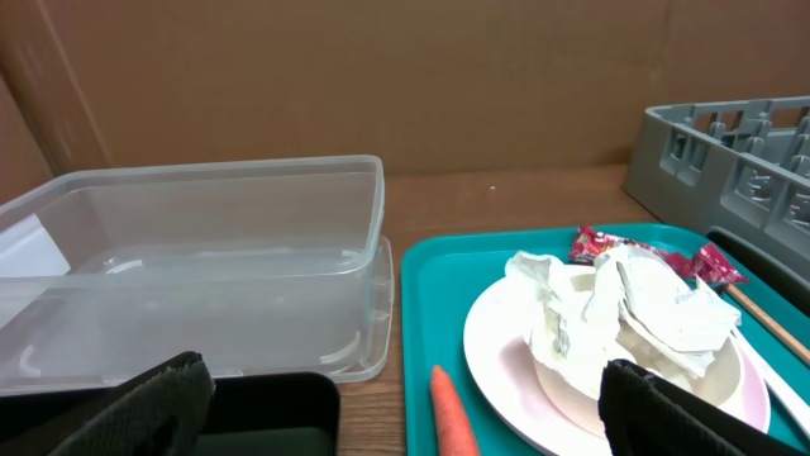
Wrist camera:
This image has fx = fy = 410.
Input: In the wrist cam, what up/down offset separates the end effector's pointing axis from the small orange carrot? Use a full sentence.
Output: Seen from the wrist camera, the small orange carrot sits off the gripper axis vertically, at 13.4 centimetres down.
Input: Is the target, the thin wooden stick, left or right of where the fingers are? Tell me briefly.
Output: The thin wooden stick lies to the gripper's right.
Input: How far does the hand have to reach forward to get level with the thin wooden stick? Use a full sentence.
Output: Looking down the gripper's axis, the fingertips are behind the thin wooden stick by 21.2 centimetres.
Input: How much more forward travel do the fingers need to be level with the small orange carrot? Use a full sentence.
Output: In the pointing direction, the distance still to close between the jaws and the small orange carrot is 8.9 centimetres.
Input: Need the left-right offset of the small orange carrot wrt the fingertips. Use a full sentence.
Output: To be in line with the small orange carrot, the fingertips should slide 2.8 centimetres right.
